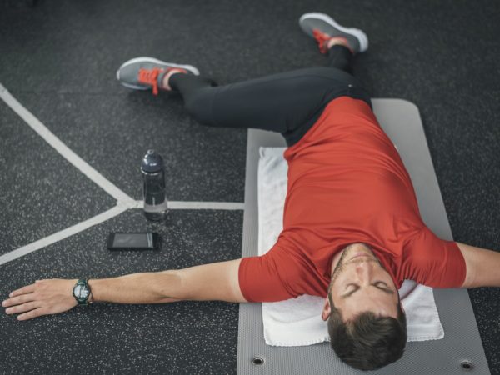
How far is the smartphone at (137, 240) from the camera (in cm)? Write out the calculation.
Opposite edges: (107, 241), (160, 241)
Physical size across the view ~ 20.9 cm
Size in the image = 160 - 107 = 53 px
Focal length ~ 590 px
Distance from the camera = focal length * physical size / size in the image = 590 * 20.9 / 53 = 232.7 cm
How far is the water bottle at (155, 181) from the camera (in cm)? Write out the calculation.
Opposite edges: (151, 149), (156, 221)
Physical size across the view ~ 28.5 cm
Size in the image = sqrt((156 - 151)**2 + (221 - 149)**2) = 72 px
Distance from the camera = focal length * physical size / size in the image = 590 * 28.5 / 72 = 233.5 cm
